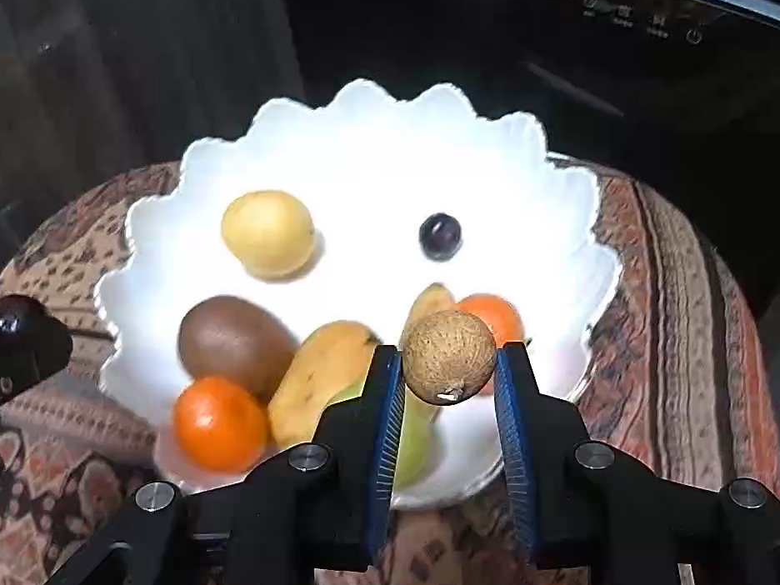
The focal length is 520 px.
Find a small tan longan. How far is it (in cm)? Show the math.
Location: (448, 357)
Endpoints: (431, 312), (465, 401)
Apparent size = sqrt((465 - 431)^2 + (401 - 312)^2) = 95 px
Real size: about 2.2 cm
Distance from the camera = focal length * real size / apparent size = 520 * 2.2 / 95 = 12.0 cm
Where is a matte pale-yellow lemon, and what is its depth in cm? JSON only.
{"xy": [268, 233], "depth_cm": 29.1}
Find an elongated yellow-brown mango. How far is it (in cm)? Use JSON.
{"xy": [316, 375], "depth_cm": 23.2}
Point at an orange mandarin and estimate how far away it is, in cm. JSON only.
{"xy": [218, 420], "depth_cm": 19.7}
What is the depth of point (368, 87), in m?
0.350
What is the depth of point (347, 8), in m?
0.503
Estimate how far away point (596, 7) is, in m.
0.356
